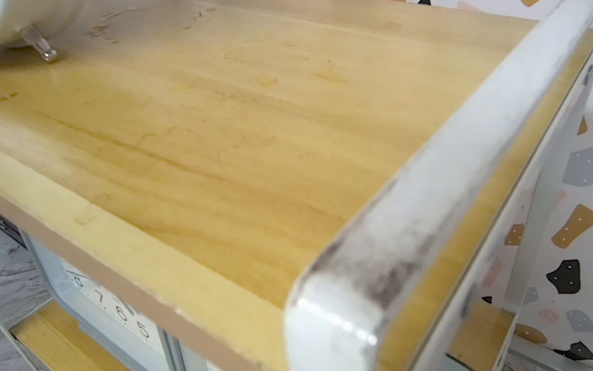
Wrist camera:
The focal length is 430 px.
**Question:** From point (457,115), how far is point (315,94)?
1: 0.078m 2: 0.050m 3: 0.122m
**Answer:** 1: 0.078m

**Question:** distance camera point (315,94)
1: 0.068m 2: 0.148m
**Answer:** 2: 0.148m

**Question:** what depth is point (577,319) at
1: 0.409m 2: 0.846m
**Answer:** 1: 0.409m

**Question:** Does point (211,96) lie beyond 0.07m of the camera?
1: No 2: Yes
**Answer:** 2: Yes

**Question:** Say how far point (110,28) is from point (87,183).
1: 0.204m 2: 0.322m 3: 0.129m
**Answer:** 3: 0.129m

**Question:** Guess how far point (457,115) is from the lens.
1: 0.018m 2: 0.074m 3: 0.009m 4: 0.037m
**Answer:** 2: 0.074m

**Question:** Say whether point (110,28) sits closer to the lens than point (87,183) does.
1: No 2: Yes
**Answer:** 1: No

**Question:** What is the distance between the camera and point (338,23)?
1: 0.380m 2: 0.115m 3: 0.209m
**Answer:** 3: 0.209m

